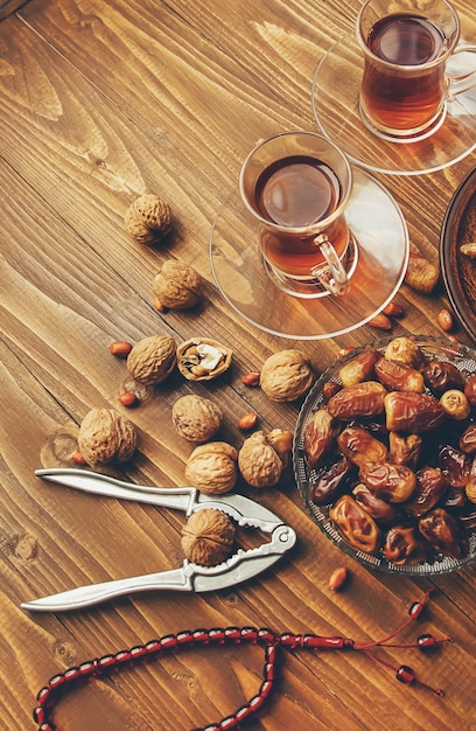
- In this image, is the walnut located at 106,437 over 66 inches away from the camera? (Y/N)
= N.
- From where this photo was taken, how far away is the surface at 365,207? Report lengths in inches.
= 31.9
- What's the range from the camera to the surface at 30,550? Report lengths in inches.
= 32.6
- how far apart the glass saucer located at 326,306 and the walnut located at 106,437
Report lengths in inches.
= 6.5
